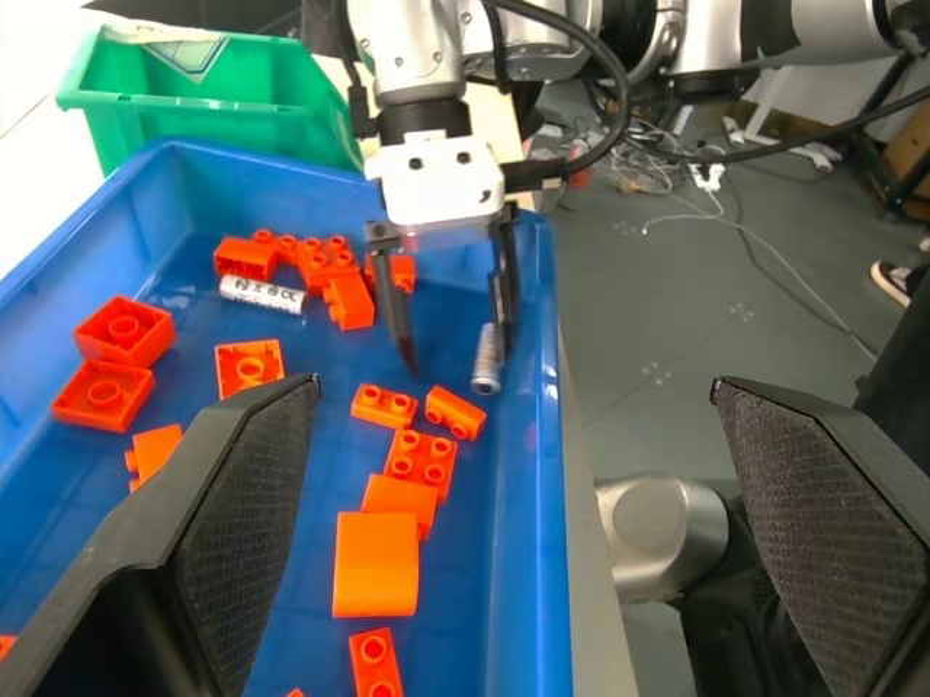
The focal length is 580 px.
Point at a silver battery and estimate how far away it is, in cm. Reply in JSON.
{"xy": [259, 294], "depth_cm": 32.0}
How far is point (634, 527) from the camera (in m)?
0.43
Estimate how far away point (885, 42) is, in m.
0.27
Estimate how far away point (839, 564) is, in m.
0.07
